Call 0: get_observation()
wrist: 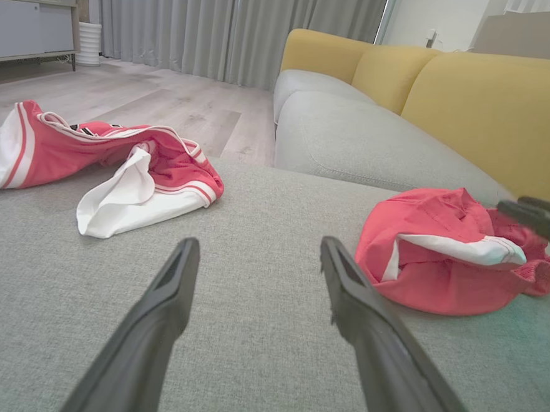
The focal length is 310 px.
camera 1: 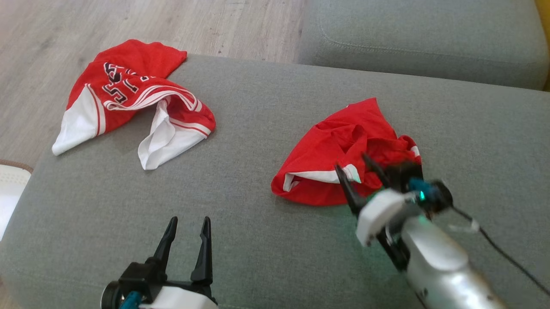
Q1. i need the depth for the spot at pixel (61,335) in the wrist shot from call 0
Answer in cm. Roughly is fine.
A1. 18

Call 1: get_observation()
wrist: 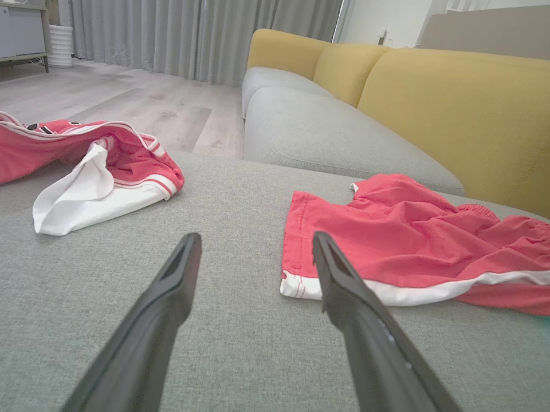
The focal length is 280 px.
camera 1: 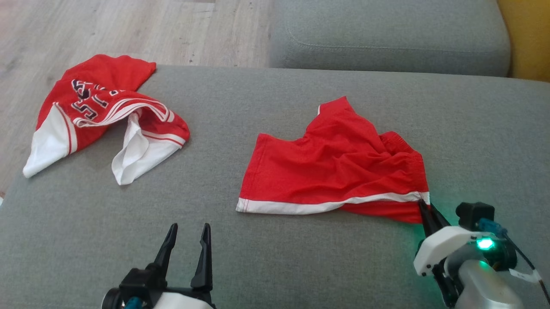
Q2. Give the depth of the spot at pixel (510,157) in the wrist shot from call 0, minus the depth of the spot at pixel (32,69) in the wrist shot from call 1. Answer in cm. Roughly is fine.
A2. -146

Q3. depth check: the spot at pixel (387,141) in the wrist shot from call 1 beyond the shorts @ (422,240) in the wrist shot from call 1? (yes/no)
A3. yes

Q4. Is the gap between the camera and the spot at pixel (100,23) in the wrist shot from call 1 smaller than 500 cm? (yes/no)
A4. yes

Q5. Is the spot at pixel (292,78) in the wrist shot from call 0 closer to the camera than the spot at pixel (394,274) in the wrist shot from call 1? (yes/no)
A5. no

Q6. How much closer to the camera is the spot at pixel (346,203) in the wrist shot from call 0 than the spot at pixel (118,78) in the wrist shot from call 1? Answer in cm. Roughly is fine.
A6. 227

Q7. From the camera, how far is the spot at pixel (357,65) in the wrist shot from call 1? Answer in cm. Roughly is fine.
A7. 173

